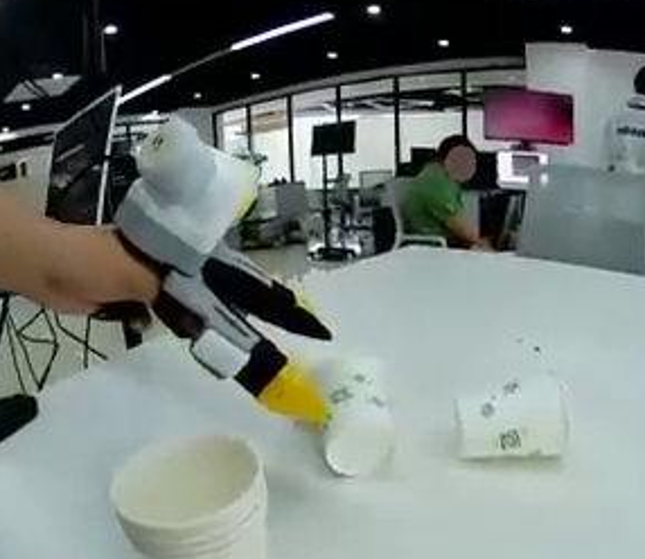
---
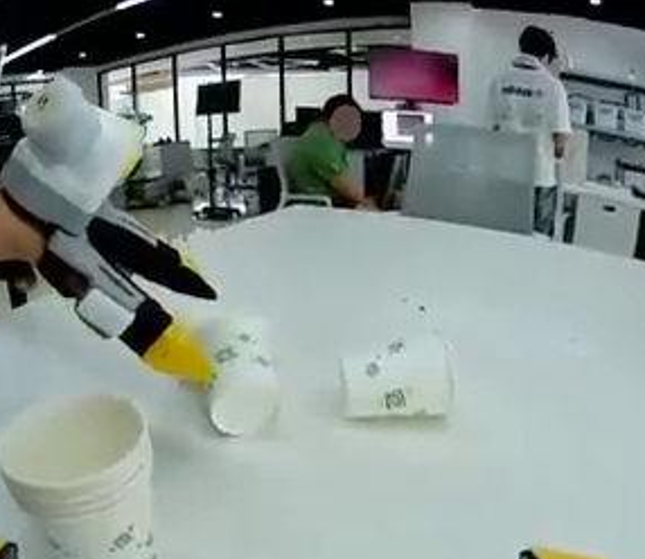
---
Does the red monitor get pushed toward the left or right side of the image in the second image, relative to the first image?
Left
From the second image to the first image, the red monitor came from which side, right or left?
Left
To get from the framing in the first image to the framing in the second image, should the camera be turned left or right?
Right
